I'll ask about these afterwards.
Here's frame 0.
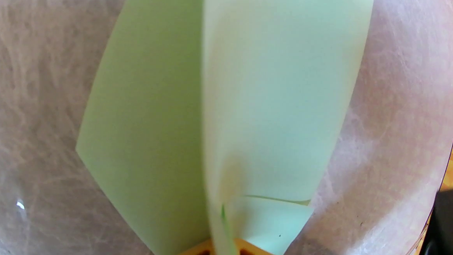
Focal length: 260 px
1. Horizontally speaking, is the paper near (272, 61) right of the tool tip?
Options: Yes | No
Yes
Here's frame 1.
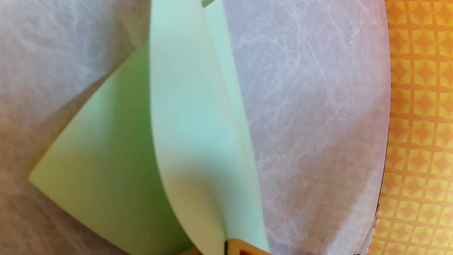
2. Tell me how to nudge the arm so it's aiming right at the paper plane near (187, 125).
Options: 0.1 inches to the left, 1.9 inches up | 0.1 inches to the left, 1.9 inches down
0.1 inches to the left, 1.9 inches up
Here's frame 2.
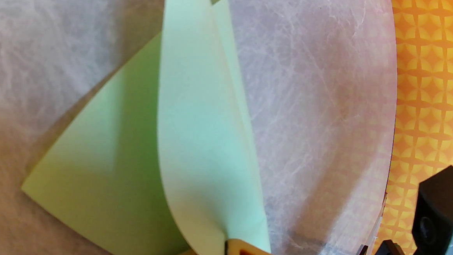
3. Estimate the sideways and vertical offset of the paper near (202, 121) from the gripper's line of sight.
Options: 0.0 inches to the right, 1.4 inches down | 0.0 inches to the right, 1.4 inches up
0.0 inches to the right, 1.4 inches up
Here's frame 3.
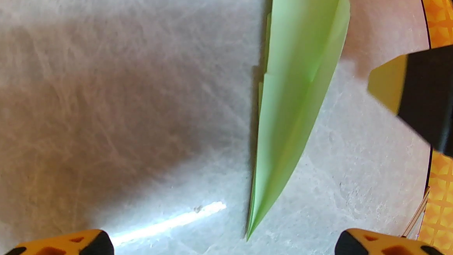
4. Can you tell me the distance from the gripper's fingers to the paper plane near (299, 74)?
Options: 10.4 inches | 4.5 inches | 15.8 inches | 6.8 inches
4.5 inches
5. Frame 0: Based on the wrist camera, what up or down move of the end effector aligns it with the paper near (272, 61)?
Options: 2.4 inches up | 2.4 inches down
2.4 inches up
